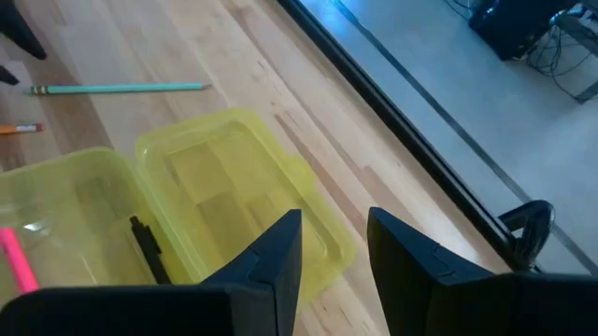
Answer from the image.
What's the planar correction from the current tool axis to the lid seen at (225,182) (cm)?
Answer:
9.4 left, 7.1 down
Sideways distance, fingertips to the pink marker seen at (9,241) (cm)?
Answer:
24.9 left
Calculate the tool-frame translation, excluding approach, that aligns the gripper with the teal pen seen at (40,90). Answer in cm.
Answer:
29.2 left, 2.1 up
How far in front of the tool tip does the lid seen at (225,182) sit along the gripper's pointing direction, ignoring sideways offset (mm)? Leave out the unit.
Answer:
197
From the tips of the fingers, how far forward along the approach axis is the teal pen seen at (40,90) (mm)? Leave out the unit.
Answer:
231
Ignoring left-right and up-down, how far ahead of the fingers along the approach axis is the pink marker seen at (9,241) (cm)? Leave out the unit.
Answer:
11.0
